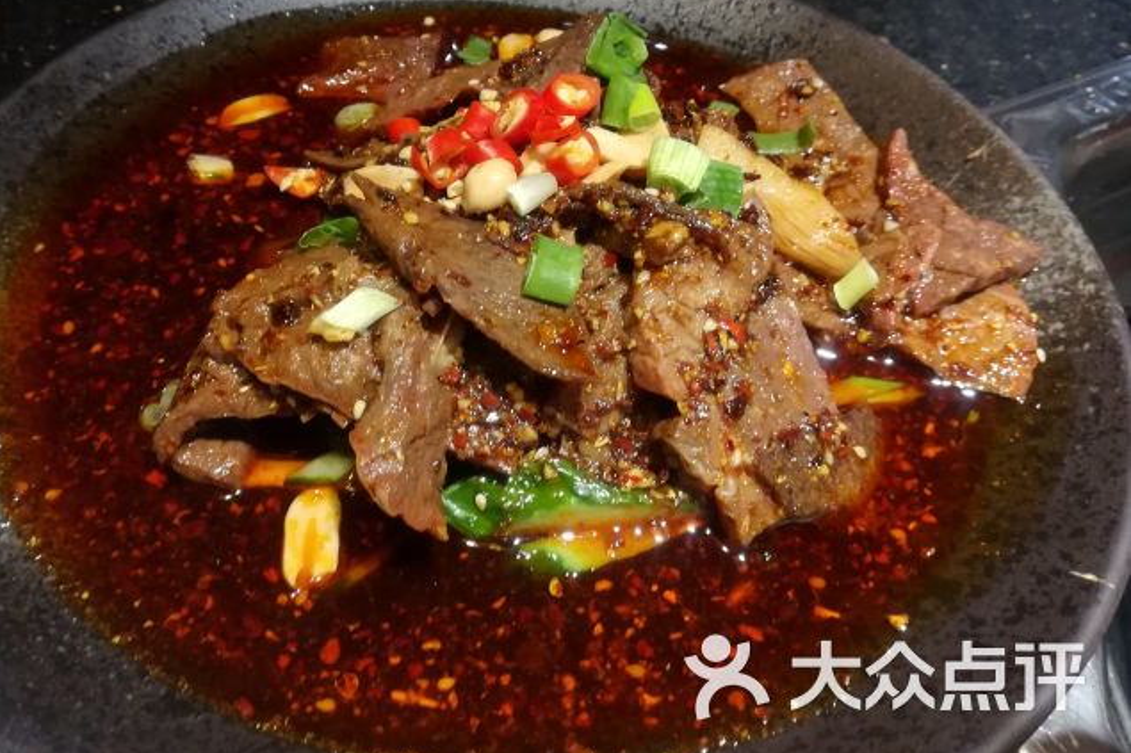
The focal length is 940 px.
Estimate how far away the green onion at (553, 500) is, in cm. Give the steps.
Edges: (448, 525), (680, 495)
Actual size ≈ 4.6 cm
Size in the image = √((680 - 448)² + (525 - 495)²) = 234 px
Depth = focal length × actual size / size in the image = 940 × 4.6 / 234 = 18.5 cm
